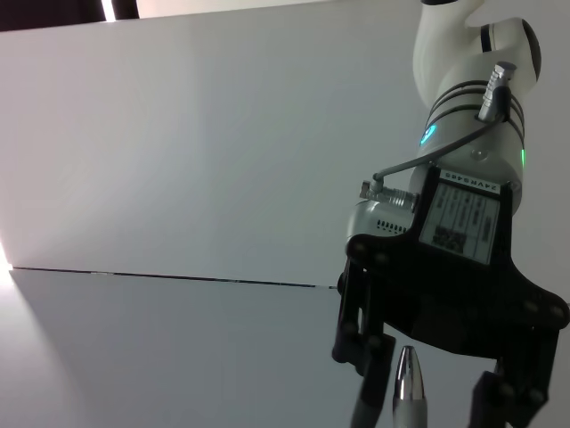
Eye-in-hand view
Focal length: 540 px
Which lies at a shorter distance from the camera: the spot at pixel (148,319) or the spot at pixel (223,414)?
the spot at pixel (223,414)
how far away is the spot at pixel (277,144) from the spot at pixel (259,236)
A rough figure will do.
15 cm
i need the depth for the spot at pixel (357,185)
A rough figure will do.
73 cm
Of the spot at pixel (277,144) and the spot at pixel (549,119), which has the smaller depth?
the spot at pixel (549,119)
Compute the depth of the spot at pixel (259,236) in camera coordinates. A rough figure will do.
81 cm
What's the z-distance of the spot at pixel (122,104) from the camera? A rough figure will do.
79 cm
